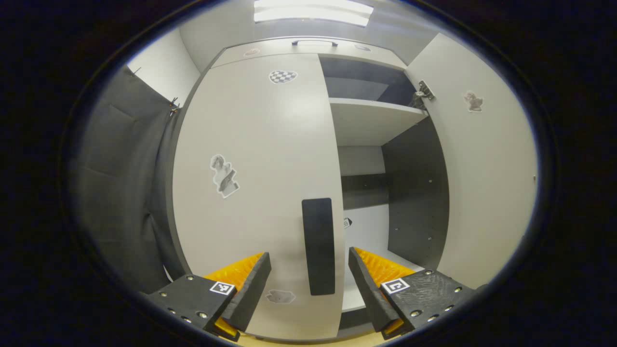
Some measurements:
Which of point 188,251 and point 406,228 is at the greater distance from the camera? My answer is point 406,228.
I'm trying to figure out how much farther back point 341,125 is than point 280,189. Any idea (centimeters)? by 15.4cm
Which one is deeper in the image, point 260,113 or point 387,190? Point 387,190 lies farther out.
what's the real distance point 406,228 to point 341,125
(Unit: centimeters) Best guess: 40.3cm.
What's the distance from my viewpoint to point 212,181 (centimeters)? I'd estimate 18.1cm.
